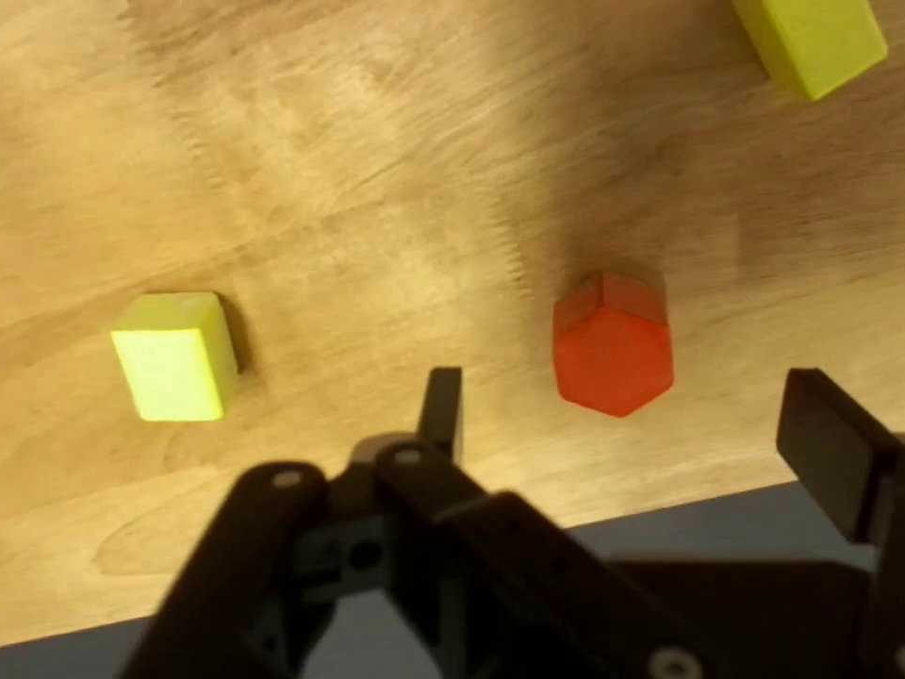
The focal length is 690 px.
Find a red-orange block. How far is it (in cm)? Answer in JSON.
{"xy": [611, 314], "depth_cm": 19.8}
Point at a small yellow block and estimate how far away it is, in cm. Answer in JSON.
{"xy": [171, 338], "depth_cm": 21.3}
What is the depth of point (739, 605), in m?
0.09
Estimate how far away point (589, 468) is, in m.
0.26
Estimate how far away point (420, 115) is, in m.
0.20
